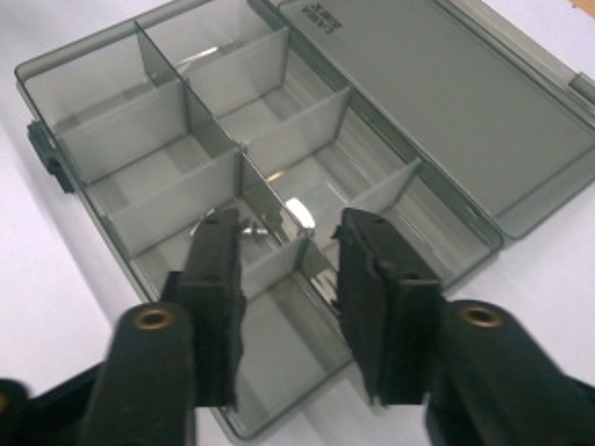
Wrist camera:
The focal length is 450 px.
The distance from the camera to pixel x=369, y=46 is 28.7 cm.
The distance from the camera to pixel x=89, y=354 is 18.8 cm.
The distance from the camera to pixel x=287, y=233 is 19.6 cm.
